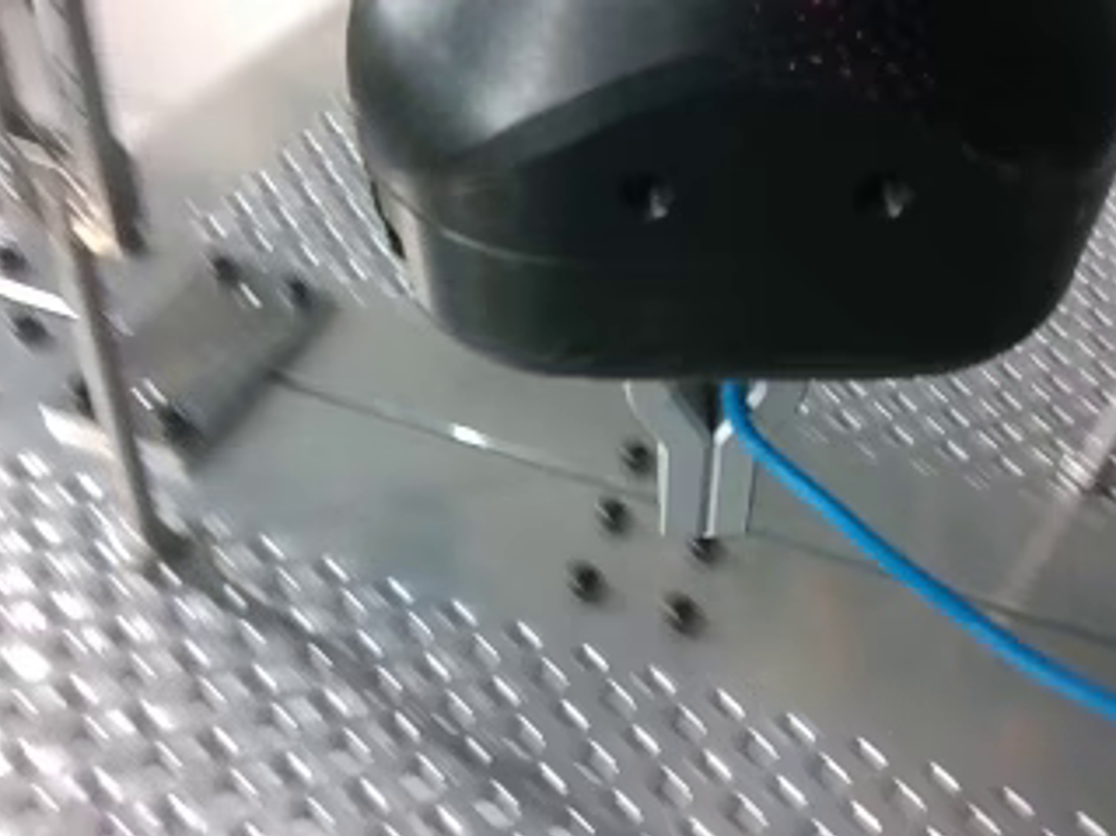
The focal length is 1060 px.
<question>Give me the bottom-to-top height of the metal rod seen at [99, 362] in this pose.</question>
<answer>10.7 cm.</answer>
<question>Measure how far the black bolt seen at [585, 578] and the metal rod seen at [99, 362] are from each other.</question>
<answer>14.7 cm.</answer>
